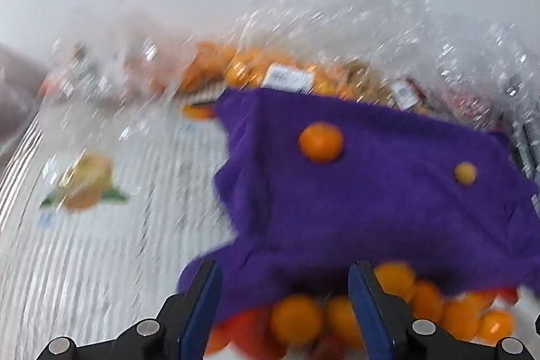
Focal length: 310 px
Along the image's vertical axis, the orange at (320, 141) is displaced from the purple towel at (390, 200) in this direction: up.
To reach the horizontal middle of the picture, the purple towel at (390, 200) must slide left.
